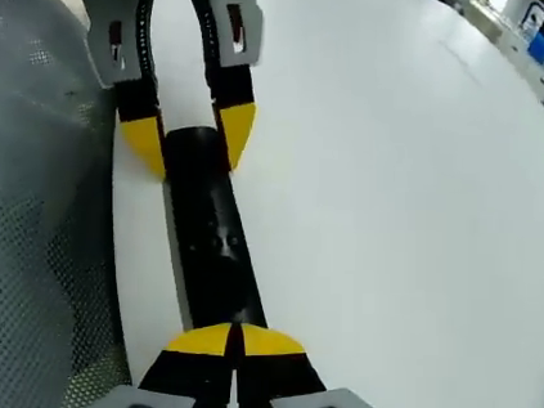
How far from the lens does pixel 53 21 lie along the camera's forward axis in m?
0.132

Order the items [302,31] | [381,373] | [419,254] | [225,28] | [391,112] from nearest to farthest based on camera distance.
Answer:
[225,28]
[381,373]
[419,254]
[391,112]
[302,31]

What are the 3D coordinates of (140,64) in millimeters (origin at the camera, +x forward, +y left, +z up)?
(117, 67, 74)

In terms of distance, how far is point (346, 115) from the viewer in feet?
0.753

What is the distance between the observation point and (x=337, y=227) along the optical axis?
0.585ft

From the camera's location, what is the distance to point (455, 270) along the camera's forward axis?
0.181 metres

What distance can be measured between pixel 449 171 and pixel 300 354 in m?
0.235

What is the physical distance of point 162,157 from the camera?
0.155m

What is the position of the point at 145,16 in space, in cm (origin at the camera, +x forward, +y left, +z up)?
(10.6, 6.2, 9.9)

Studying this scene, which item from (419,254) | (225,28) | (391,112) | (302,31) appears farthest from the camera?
(302,31)

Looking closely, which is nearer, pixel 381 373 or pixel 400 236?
pixel 381 373

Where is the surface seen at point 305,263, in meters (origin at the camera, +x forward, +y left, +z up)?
(0.164, -0.021, -0.036)

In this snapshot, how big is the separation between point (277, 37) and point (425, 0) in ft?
2.545

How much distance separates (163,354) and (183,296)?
68 mm

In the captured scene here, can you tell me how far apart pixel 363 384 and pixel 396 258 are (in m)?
0.088

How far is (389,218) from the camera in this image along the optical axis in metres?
0.189

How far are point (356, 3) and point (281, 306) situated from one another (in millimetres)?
532

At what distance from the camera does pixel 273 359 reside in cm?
7.8

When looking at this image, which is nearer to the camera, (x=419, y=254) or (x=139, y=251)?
(x=139, y=251)

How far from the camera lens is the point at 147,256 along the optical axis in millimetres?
146

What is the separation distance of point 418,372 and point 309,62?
0.296 meters

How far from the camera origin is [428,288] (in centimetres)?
17.0

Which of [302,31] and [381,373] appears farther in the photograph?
[302,31]
